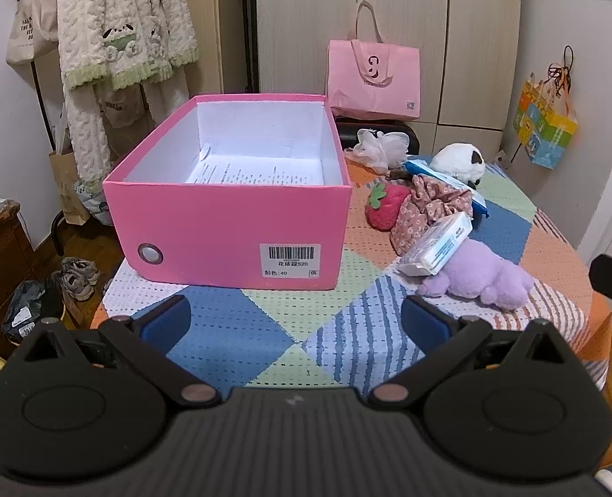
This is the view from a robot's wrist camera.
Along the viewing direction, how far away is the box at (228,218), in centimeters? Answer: 25.0 centimeters
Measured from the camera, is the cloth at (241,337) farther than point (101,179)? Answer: no
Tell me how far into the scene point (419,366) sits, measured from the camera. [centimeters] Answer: 7.2 centimeters
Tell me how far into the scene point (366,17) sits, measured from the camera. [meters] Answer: 0.919 meters
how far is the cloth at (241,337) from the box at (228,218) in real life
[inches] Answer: 3.8 inches
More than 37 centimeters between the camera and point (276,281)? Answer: no
